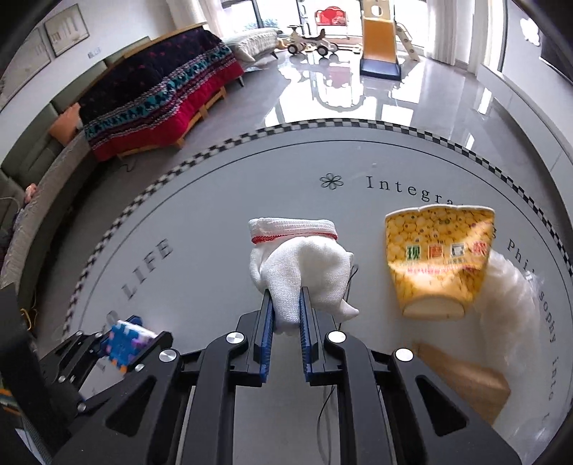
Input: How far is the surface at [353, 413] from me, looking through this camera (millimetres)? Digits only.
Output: 42
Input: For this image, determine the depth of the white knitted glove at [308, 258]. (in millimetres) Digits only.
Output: 120
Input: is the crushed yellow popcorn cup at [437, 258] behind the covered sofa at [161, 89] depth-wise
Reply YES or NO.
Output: NO
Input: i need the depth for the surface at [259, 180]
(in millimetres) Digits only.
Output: 232
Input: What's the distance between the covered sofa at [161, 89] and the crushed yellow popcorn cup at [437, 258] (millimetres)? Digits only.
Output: 1175
